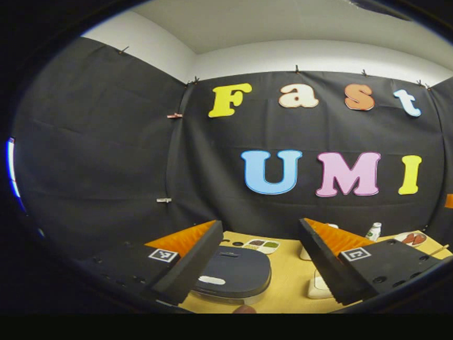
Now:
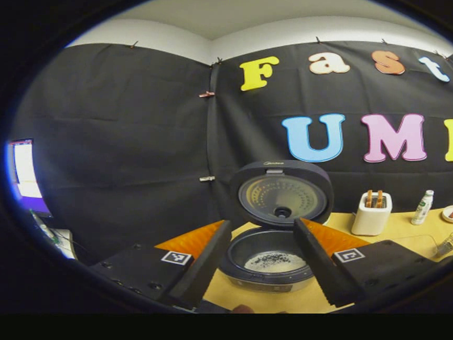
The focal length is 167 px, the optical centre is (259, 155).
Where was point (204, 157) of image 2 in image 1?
[162, 179]
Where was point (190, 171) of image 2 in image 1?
[148, 192]
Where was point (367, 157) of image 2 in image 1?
[319, 192]
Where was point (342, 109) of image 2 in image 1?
[301, 146]
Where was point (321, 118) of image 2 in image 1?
[279, 154]
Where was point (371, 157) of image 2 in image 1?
[323, 192]
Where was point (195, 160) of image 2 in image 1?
[153, 181]
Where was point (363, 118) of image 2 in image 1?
[320, 156]
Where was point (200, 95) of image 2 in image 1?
[168, 115]
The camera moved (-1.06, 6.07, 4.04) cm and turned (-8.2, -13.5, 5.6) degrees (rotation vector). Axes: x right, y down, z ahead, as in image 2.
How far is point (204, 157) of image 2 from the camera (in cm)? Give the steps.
In image 1: (162, 179)
Lens distortion: too large to triangulate
Depth ≈ 110.5 cm
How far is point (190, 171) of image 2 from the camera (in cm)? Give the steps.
In image 1: (148, 192)
Lens distortion: too large to triangulate
Depth ≈ 101.9 cm
